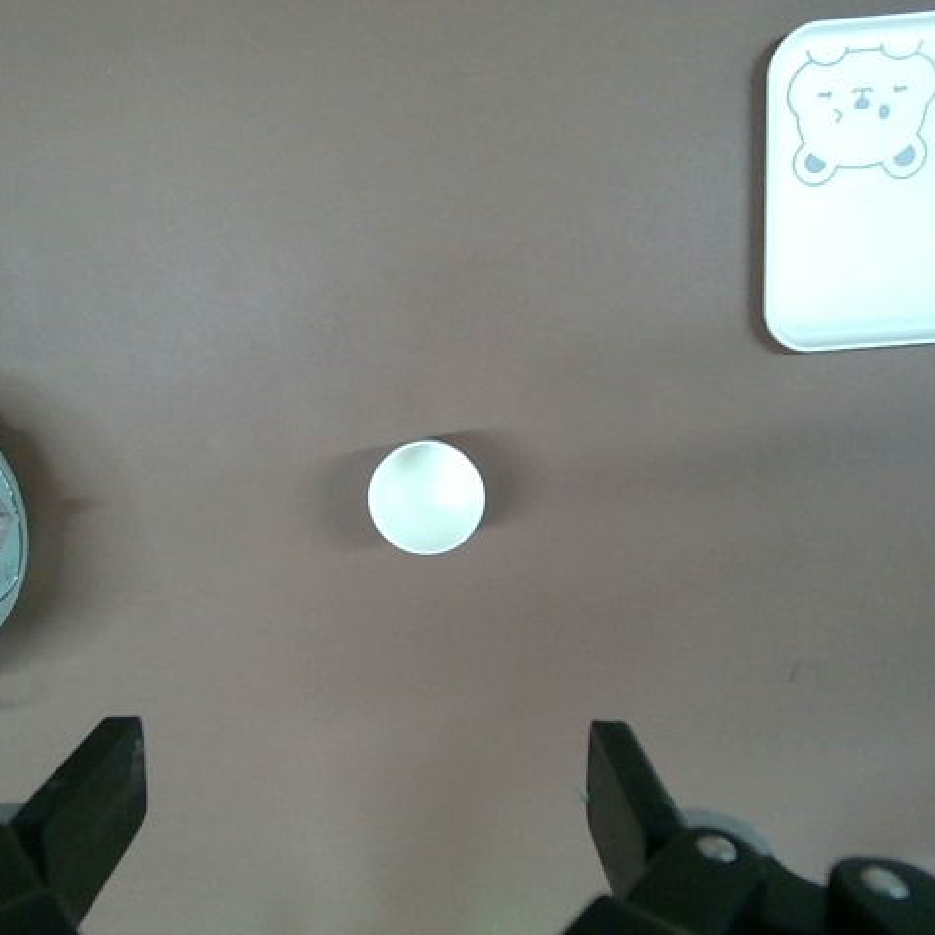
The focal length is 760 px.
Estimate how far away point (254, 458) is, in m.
0.584
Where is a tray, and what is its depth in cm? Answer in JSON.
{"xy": [895, 293], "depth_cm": 54.5}
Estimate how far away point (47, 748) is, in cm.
63.7
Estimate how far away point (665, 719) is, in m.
0.618
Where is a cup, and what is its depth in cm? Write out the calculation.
Location: (427, 497)
Endpoints: (384, 456), (467, 539)
Span in pixels = √((467 - 384)² + (539 - 456)²) = 117 px
True span ≈ 8.1 cm
Depth = focal length × true span / span in pixels = 760 × 8.1 / 117 = 52.6 cm
